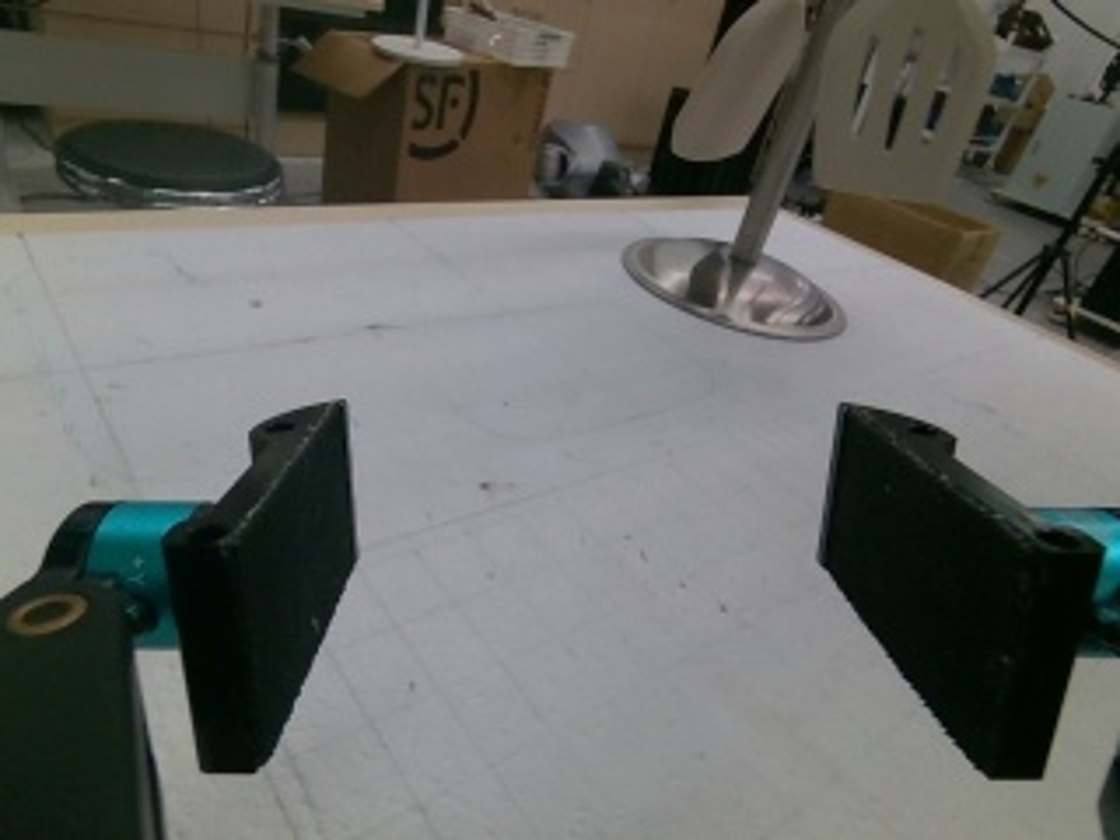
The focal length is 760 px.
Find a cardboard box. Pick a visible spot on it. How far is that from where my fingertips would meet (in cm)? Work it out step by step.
Where the fingertips would meet: pixel (582, 470), depth ≈ 11.4 cm
Cardboard box: pixel (432, 127), depth ≈ 177.8 cm
Ahead = object depth − fingertip depth = 177.8 − 11.4 = 166.4 cm
Right of the fingertips ≈ -21.1 cm
Down from the fingertips ≈ -69.2 cm
Straight-line distance = √(ahead² + right² + down²) = √(166.4² + (-21.1)² + (-69.2)²) = 181.4 cm
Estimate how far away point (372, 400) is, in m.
0.303
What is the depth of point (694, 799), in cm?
18.4
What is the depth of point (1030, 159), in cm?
395.8
